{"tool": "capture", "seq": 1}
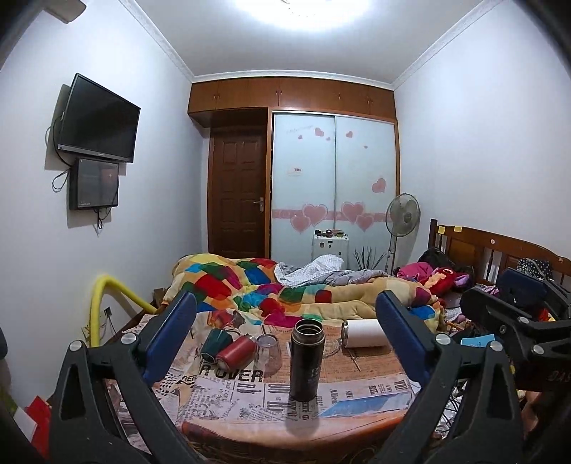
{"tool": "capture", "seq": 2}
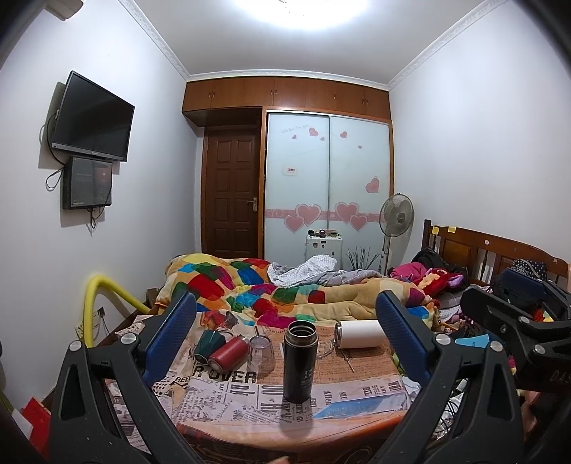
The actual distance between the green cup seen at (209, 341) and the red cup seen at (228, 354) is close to 69 millimeters.
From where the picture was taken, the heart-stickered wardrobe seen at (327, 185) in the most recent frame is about 2425 millimeters away.
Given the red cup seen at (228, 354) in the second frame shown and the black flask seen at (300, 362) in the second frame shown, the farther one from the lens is the red cup.
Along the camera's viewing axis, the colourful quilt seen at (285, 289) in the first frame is 1140 millimeters out.
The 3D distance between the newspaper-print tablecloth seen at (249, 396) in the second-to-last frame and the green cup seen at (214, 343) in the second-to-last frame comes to 177 millimeters.
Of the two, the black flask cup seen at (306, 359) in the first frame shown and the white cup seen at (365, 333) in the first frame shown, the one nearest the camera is the black flask cup.
